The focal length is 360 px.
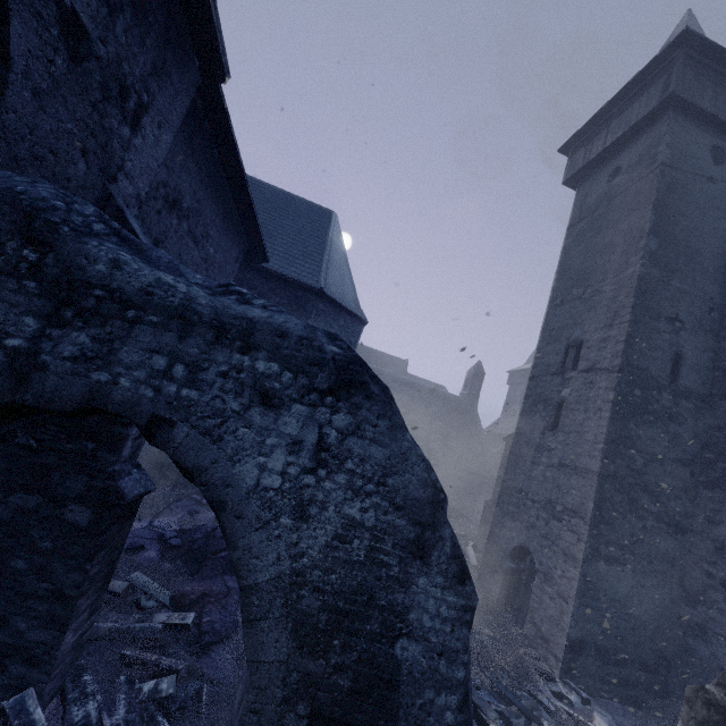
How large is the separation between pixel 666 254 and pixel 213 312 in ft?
35.1

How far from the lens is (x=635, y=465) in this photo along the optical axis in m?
7.83

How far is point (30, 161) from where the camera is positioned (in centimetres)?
291

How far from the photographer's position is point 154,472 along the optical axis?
372 inches

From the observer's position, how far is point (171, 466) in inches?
379

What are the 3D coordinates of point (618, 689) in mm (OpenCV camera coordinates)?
(5004, 6380, 7102)

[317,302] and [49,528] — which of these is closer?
[49,528]

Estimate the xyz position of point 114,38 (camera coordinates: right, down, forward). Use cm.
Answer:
(-225, -294, 328)

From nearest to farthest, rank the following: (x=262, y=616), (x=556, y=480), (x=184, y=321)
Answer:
(x=262, y=616) < (x=184, y=321) < (x=556, y=480)

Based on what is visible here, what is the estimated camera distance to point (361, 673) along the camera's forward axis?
210 centimetres

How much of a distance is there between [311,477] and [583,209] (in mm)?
13304

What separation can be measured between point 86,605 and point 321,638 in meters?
2.97

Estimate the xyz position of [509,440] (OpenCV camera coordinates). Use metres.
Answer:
(5.86, 3.10, 14.48)

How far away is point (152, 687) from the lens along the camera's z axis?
370cm

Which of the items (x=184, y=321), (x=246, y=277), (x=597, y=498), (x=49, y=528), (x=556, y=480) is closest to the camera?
(x=184, y=321)

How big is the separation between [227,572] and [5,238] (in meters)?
5.68

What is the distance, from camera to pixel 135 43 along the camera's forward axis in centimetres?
354

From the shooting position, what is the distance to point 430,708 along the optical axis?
2.11 metres

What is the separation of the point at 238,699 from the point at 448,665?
1.33 metres

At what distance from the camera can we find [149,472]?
933 cm

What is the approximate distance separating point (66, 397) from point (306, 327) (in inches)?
60.5

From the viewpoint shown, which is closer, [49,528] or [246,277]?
[49,528]
